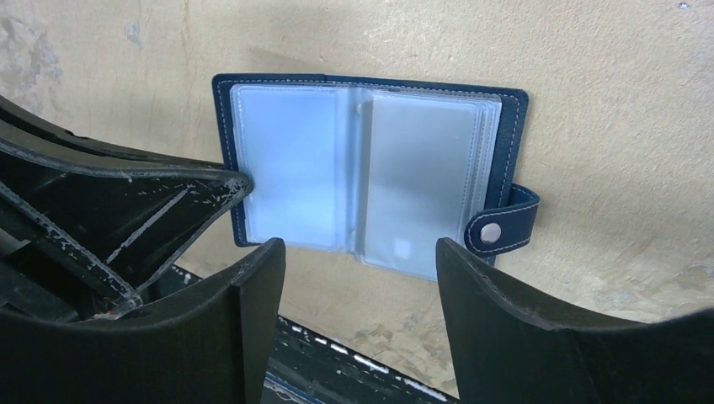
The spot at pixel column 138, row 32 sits 24 cm from the camera.
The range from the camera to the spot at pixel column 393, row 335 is 24 cm.
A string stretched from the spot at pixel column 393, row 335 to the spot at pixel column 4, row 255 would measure 19 cm.
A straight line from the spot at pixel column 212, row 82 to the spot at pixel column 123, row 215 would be 8 cm long.
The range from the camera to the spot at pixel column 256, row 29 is 21 cm.
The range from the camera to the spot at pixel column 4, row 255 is 13 cm.
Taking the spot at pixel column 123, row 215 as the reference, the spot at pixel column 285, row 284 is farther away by 10 cm.
